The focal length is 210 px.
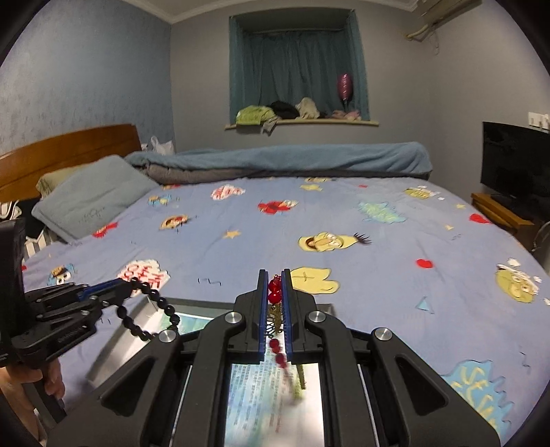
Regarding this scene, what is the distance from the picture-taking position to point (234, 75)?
182.2 cm

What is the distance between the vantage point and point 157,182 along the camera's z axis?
114.4 cm

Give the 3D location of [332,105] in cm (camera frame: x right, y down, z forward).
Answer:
(77.2, -155.3, 234.1)

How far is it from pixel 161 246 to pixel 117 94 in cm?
169.7

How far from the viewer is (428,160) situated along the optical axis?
84.0 centimetres

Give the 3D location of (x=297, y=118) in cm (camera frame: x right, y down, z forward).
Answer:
(26.4, -114.1, 204.0)

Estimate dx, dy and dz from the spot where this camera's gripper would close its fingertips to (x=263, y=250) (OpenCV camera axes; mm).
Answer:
(-20, 19, 334)

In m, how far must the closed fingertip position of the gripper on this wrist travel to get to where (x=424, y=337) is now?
0.24

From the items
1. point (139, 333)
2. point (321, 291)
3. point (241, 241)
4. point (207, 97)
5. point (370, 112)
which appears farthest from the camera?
point (207, 97)

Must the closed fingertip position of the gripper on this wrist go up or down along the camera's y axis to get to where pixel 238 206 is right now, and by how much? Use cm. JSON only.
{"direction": "up", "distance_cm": 10.4}

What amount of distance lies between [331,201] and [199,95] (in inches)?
82.77

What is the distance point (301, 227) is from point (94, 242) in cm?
68.1

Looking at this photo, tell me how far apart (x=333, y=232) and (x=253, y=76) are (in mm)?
2510

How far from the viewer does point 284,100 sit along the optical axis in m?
2.35

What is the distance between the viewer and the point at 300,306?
0.282 feet

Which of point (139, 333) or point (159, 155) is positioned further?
point (159, 155)

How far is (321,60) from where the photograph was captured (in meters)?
2.08

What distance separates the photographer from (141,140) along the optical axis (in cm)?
160.4

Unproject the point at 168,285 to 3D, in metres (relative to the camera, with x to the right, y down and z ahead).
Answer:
(-0.204, 0.118, 0.368)

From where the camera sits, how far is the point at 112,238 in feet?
1.83

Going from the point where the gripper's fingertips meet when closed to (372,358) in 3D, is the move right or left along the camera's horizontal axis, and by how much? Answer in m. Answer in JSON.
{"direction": "right", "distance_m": 0.033}

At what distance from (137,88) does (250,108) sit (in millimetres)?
1236

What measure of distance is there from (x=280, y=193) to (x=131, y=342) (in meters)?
0.71

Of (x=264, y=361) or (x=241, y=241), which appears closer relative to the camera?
(x=264, y=361)

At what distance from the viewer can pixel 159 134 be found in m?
1.86

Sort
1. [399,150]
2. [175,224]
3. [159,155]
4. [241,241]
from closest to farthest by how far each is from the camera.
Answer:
[241,241], [175,224], [399,150], [159,155]
